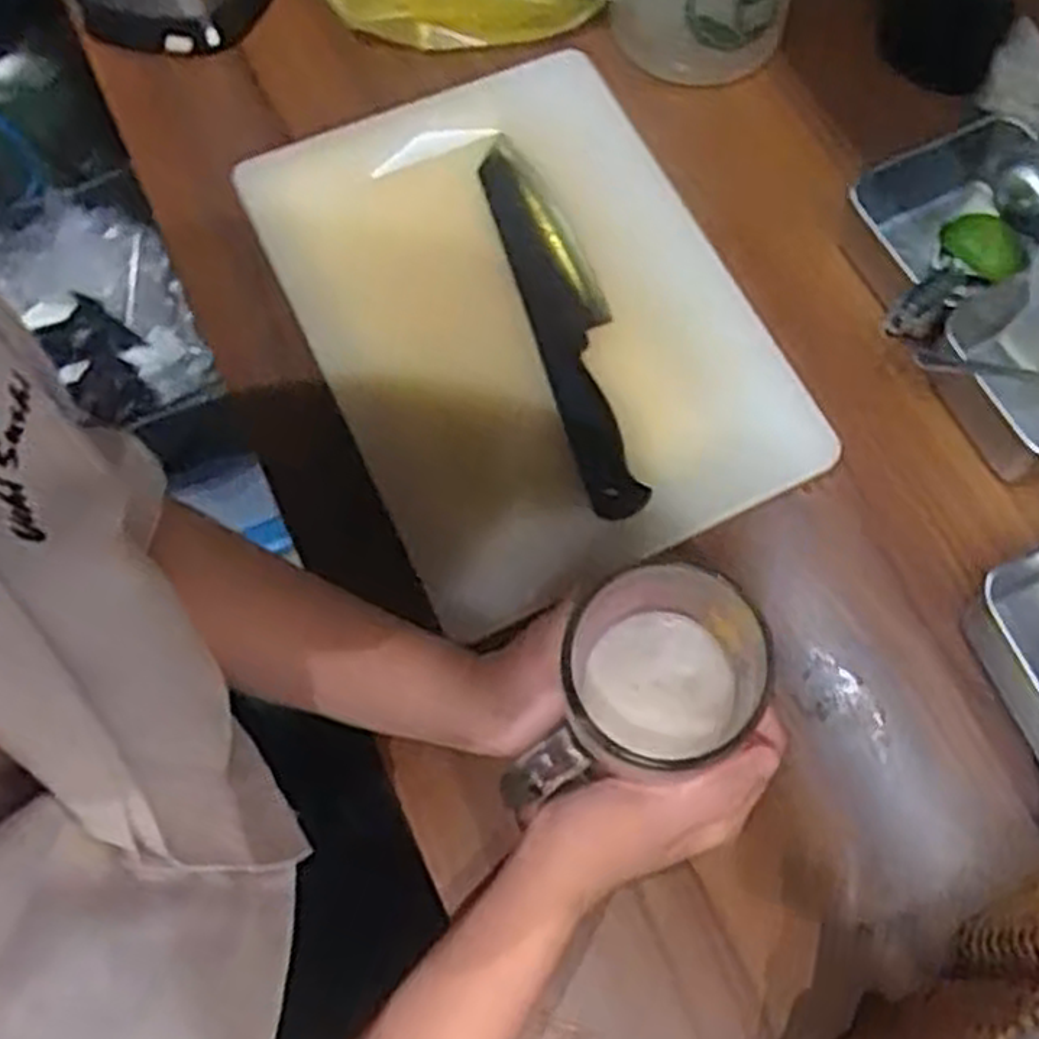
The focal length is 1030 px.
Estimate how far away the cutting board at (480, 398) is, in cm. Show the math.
Opposite edges: (431, 97), (649, 557)
True size ≈ 31.4 cm
Size in pixels = √((649 - 431)² + (557 - 97)²) = 509 px
Depth = focal length × true size / size in pixels = 1030 × 31.4 / 509 = 63.5 cm
